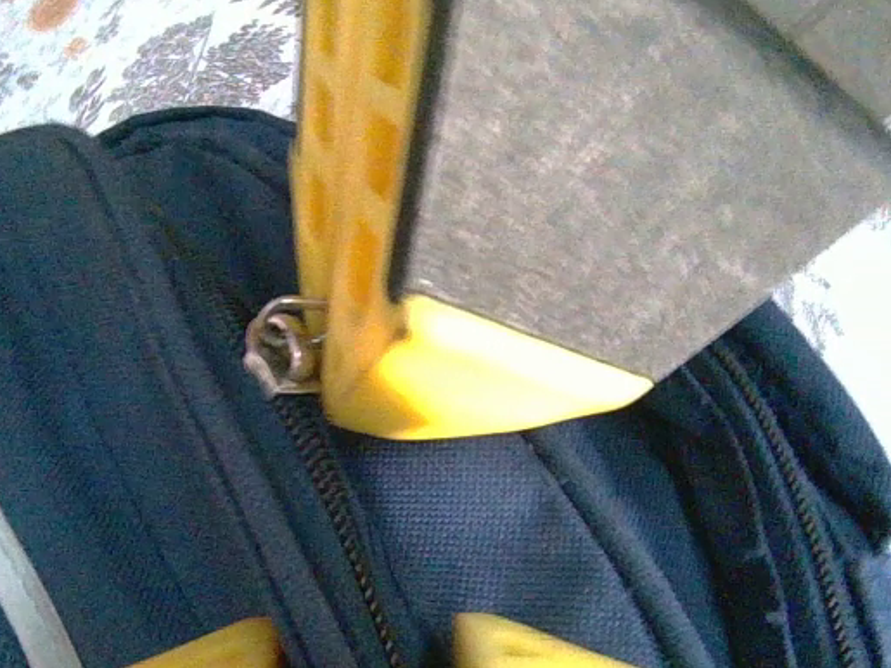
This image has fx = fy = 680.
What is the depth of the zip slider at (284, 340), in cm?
9.2
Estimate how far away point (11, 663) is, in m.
0.106
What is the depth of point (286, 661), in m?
0.085
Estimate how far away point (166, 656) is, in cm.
8.0
